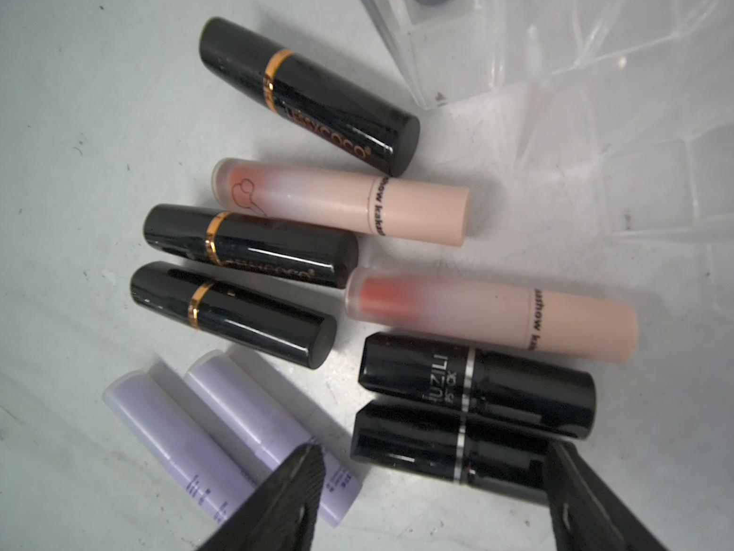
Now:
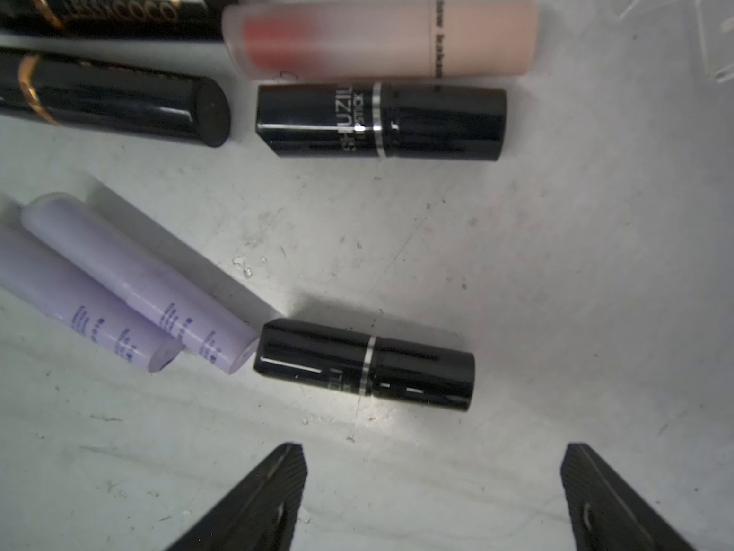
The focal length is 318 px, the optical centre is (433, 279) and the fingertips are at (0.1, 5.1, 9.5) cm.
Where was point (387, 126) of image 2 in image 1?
[475, 400]
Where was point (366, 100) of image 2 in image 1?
[459, 377]
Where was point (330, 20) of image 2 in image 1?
[437, 295]
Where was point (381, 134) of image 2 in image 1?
[468, 407]
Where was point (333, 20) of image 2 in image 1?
[439, 295]
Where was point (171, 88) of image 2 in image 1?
[296, 330]
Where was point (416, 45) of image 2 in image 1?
[514, 324]
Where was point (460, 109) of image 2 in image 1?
[549, 396]
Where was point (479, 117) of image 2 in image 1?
[568, 407]
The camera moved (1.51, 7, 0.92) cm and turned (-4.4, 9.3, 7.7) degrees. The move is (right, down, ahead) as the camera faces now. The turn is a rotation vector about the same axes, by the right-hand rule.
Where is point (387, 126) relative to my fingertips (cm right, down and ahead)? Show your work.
Match in image 1: (475, 400)
Lens distortion: small
Corrected for the turn = (475, 400) rotated by (4.4, -9.3, -7.7) degrees = (436, 369)
Disparity in y = 369 - 126 = 243 px
Pixels from centre = 369 - 279 = 90 px
Depth = (focal length × move down - pixels from centre × move ahead) / disparity = (318 × 7 - 90 × 0.92) / 243 = (2226 - 82.8) / 243 = 2143.2 / 243 = 8.8 cm
Right of the camera ≈ -1.3 cm
Down from the camera ≈ -4.0 cm
Offset = (right, down, depth) - fingertips = (-1.3, -4.0, 8.8) - (0.1, 5.1, 9.5) = (-1.4, -9.1, -0.7) cm
Between the fingers? no
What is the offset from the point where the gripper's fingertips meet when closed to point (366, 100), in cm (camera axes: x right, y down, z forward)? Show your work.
Match in image 1: (459, 377)
Lens distortion: small
Corrected for the turn = (459, 377) rotated by (4.4, -9.3, -7.7) degrees = (418, 350)
Disparity in y = 350 - 100 = 250 px
Pixels from centre = 350 - 279 = 71 px
Depth = (focal length × move down - pixels from centre × move ahead) / disparity = (318 × 7 - 71 × 0.92) / 250 = (2226 - 65.32) / 250 = 2160.68 / 250 = 8.6 cm
Right of the camera ≈ -1.8 cm
Down from the camera ≈ -4.5 cm
Offset = (right, down, depth) - fingertips = (-1.8, -4.5, 8.6) - (0.1, 5.1, 9.5) = (-1.9, -9.6, -0.9) cm
Between the fingers? no
